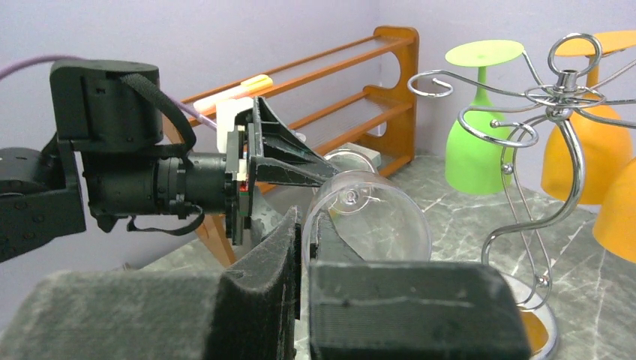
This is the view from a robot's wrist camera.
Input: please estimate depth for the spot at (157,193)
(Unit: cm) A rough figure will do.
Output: 26
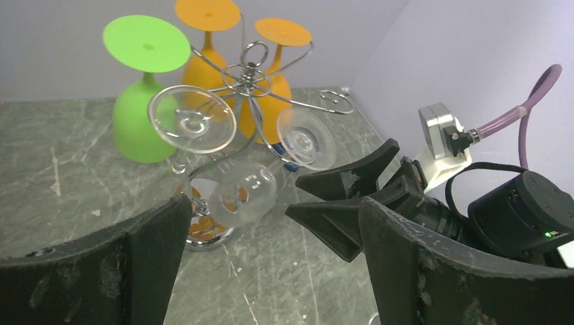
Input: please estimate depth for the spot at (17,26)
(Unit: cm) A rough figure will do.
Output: 46
